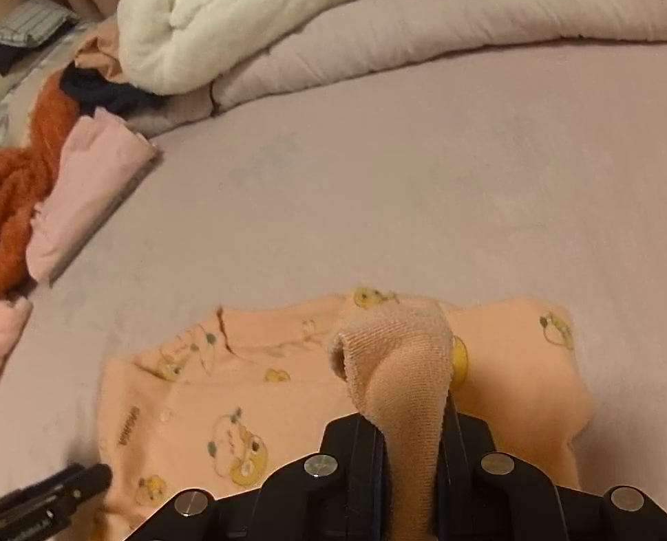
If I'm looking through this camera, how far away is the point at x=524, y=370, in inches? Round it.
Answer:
7
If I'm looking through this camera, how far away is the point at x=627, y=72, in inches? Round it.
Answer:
11
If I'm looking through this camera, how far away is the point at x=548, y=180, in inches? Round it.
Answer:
10
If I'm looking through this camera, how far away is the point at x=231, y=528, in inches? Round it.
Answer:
3
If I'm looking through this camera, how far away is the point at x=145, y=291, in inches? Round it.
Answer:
15
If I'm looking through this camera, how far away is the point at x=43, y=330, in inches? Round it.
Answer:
18
